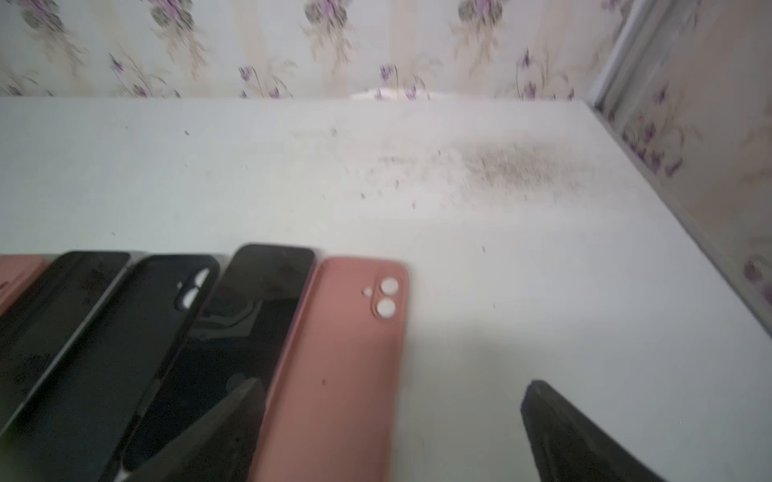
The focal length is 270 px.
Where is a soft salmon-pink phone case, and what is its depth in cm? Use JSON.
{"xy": [325, 430], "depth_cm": 15.6}
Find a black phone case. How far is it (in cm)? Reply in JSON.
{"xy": [68, 430], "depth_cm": 15.8}
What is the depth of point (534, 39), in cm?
39.2
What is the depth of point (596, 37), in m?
0.384
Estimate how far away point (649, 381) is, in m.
0.166
